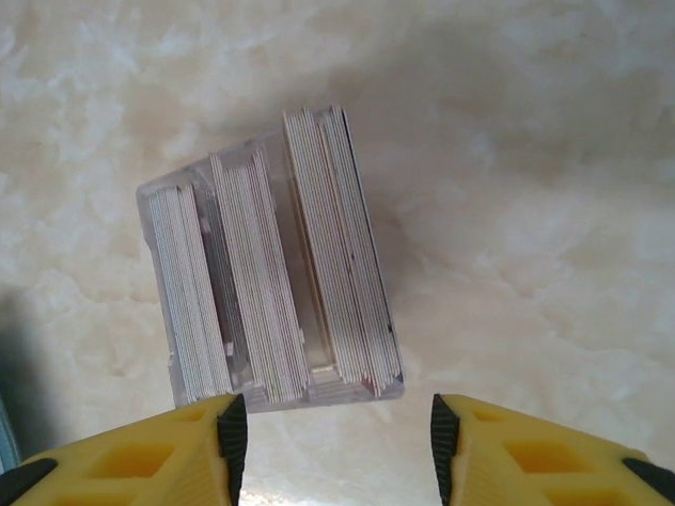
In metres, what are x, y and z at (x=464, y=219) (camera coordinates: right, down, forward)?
(0.059, -0.016, 0.196)

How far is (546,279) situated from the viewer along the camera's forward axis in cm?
18.7

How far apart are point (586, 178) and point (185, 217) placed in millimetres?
172

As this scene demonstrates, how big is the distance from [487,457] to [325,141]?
96 millimetres

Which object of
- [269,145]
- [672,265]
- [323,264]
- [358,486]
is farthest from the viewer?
[358,486]

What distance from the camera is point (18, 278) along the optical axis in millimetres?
256

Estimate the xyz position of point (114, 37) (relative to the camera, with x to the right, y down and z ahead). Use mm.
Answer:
(-131, -127, 245)

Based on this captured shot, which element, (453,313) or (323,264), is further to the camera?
(453,313)

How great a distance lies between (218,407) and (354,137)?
15.8 centimetres

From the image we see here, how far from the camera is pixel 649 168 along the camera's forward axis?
17.9cm

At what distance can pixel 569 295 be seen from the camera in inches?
7.26

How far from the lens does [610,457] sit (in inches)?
2.48

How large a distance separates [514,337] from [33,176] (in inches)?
11.35

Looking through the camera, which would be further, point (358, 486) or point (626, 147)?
point (358, 486)

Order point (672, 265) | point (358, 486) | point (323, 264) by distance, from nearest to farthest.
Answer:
point (323, 264) → point (672, 265) → point (358, 486)

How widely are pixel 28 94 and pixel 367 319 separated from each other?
269 millimetres

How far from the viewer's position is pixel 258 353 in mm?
146

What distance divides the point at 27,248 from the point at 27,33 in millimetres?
134

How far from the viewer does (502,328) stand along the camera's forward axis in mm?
191

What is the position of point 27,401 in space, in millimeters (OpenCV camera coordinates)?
(-189, 91, 251)

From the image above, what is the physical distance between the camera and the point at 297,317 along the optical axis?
143mm

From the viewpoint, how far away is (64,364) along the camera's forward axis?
0.25 meters

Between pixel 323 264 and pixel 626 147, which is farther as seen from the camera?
pixel 626 147
